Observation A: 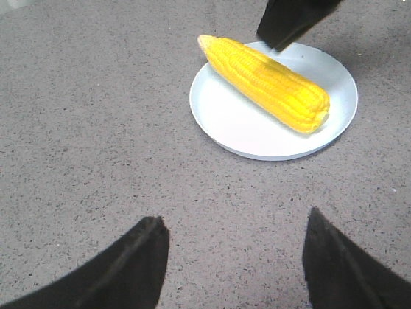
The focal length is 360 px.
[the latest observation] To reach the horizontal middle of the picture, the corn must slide left.
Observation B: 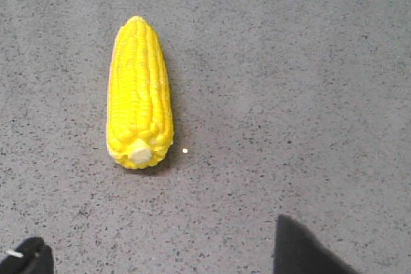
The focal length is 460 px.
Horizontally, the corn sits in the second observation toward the left.
